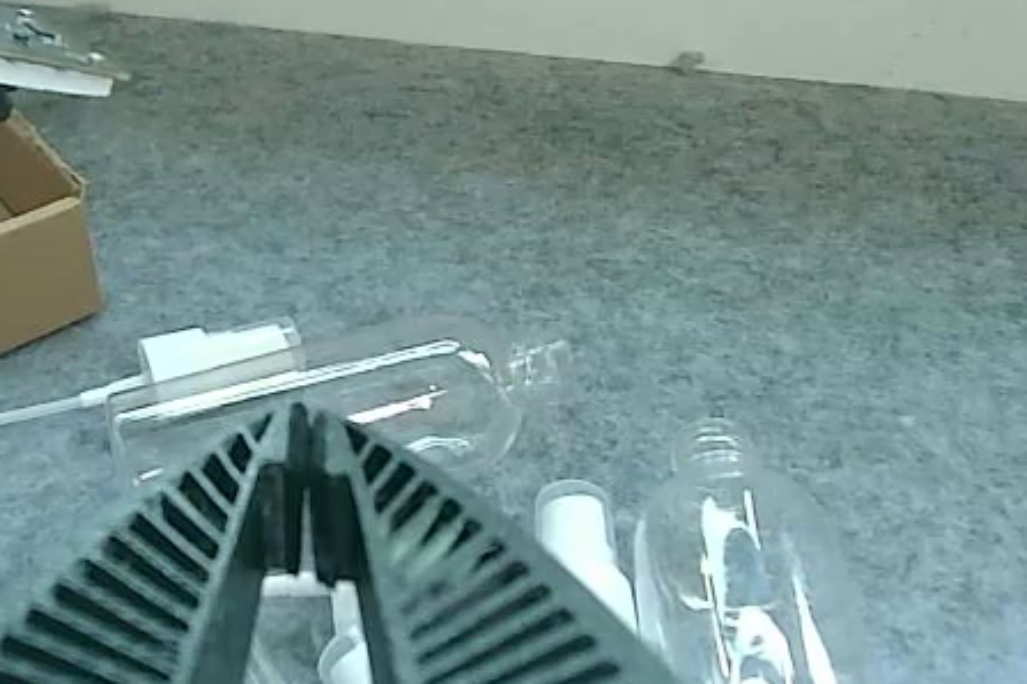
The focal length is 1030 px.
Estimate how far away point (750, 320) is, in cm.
30.8
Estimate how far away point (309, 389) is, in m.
0.285
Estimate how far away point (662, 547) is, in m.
0.243
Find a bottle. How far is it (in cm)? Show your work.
Pixel: (444, 389)
Edge pixels: (111, 405), (545, 389)
Size in pixels = √((545 - 111)² + (405 - 389)²) = 434 px
Actual size ≈ 11.8 cm
Distance = focal length × actual size / size in pixels = 1030 × 11.8 / 434 = 28.0 cm
